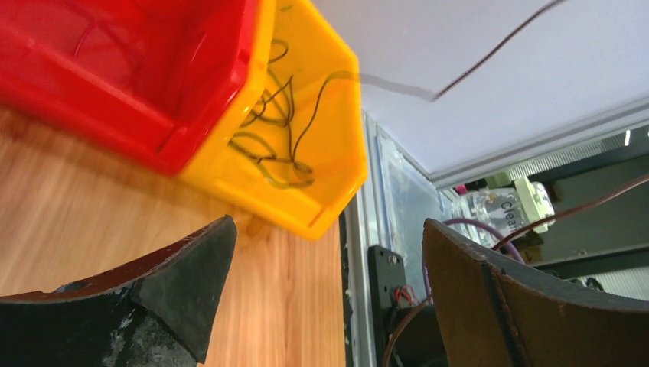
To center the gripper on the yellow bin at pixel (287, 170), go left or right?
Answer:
left
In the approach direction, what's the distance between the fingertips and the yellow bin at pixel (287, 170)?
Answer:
119 mm
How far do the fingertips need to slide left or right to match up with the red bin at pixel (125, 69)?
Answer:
left: 128 mm
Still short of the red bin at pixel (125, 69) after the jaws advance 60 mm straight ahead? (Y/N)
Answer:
Y
